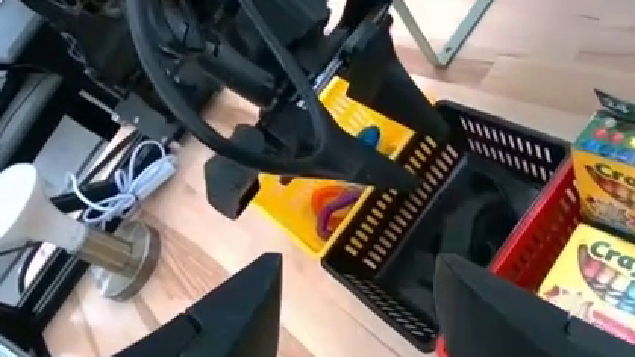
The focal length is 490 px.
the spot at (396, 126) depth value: 445 mm
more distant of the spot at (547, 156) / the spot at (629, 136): The spot at (547, 156)
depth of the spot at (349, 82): 318 mm
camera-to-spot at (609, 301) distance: 245 mm
